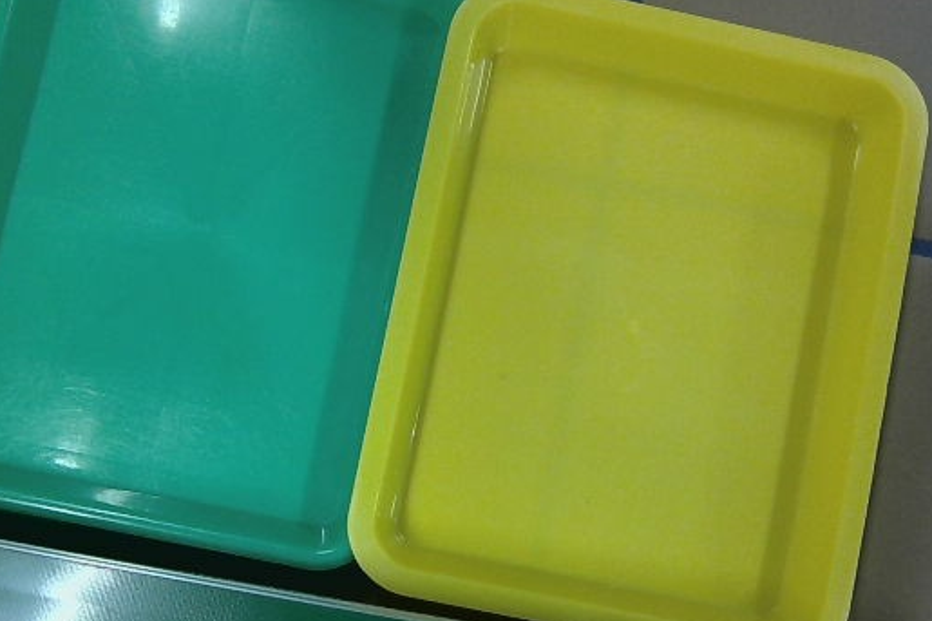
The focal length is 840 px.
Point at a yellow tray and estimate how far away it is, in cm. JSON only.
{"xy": [623, 435], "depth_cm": 46.0}
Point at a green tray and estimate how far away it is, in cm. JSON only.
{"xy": [149, 335], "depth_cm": 45.5}
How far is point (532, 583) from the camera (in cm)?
43.6
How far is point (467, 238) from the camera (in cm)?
46.3
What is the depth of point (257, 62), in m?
0.467
